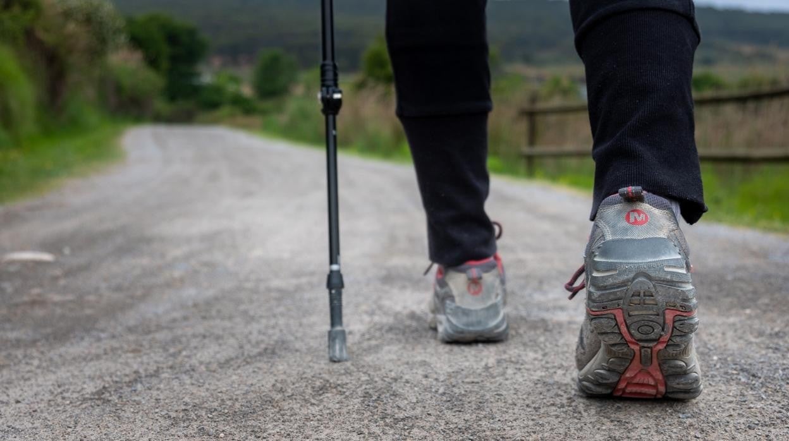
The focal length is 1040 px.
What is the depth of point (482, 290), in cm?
124.4
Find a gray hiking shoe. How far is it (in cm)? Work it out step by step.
Position in the image: (638, 302)
Edge pixels: (633, 187), (641, 397)
Size in the image = √((641 - 633)² + (397 - 187)²) = 210 px
Actual size ≈ 19.0 cm
Depth = focal length × actual size / size in the image = 1040 × 19.0 / 210 = 94.1 cm
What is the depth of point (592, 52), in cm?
99.1
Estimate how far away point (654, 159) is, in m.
0.944
